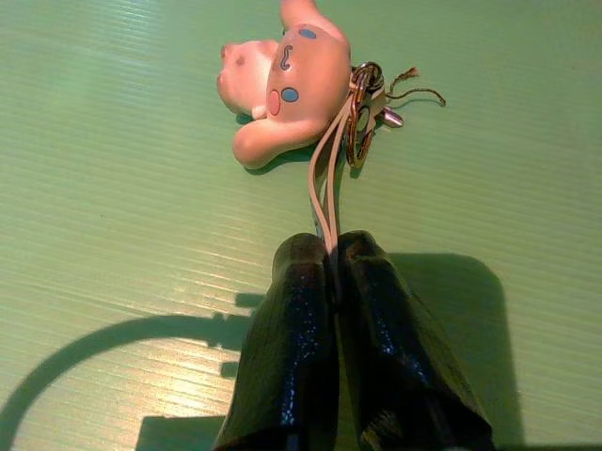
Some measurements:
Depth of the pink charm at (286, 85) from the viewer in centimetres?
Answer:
Approx. 10.9 centimeters.
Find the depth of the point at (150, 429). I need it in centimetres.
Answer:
Approx. 10.2 centimeters.
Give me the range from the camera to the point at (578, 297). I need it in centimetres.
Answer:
Approx. 11.4 centimeters.
